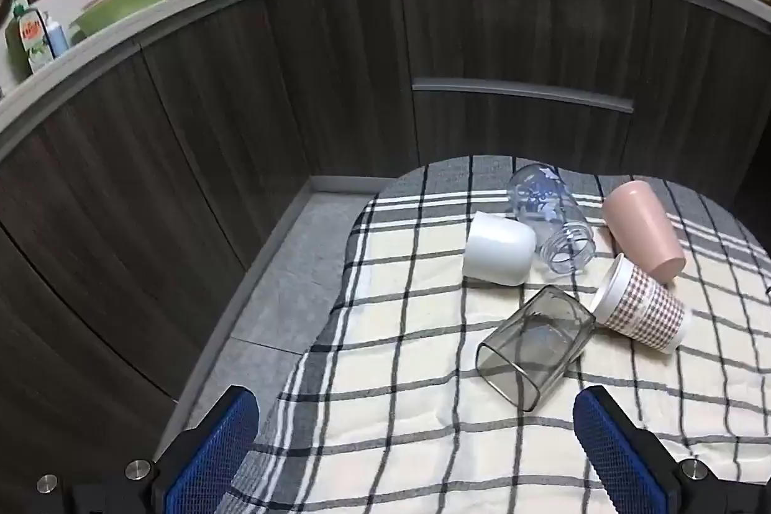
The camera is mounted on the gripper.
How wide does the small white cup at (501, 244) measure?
0.066 metres
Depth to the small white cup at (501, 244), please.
0.355 metres
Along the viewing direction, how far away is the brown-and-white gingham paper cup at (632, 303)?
0.303 metres
